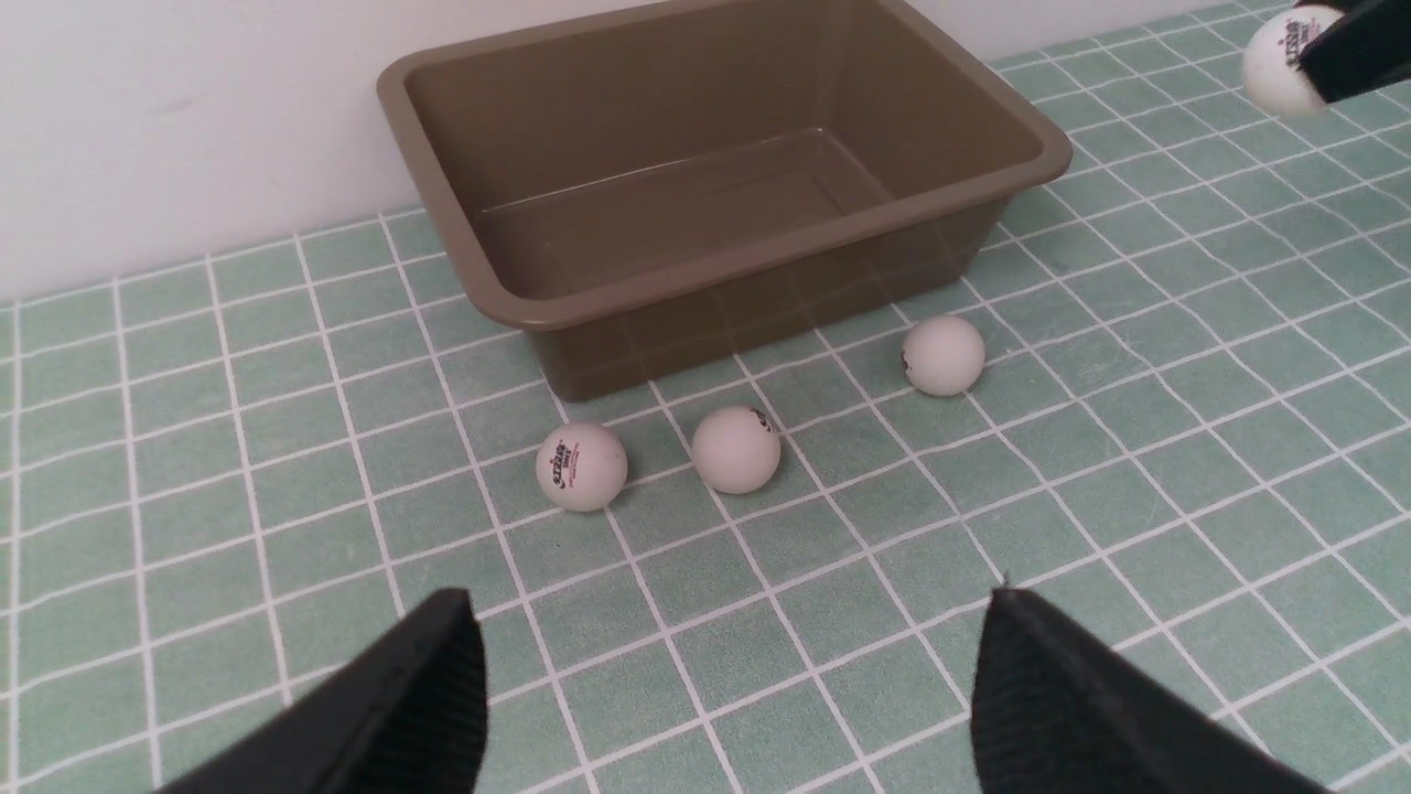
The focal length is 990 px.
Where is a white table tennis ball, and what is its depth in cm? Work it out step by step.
Pixel: (736, 450)
Edge pixels: (716, 410), (756, 489)
Apparent span = √((756 − 716)² + (489 − 410)²) = 89 px
Actual span ≈ 3.9 cm
Depth = focal length × actual span ÷ apparent span = 990 × 3.9 ÷ 89 = 43.4 cm
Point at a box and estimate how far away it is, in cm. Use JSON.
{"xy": [712, 169], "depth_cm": 62.4}
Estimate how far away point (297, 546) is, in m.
0.428
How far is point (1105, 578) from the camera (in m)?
0.430
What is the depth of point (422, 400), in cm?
48.8
